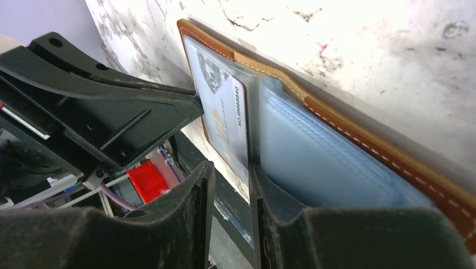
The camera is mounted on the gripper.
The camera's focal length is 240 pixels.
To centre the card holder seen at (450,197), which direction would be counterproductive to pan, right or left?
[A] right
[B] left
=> [B]
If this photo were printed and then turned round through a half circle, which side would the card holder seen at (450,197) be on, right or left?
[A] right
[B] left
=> [B]
